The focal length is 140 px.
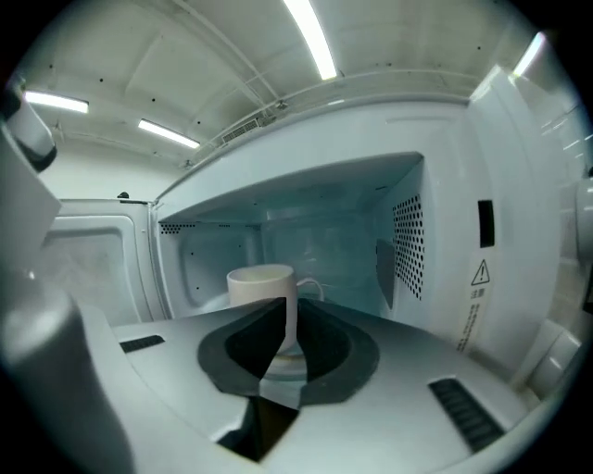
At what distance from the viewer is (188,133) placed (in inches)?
86.75

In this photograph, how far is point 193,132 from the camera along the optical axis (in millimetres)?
2244

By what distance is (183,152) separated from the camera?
2.605 meters
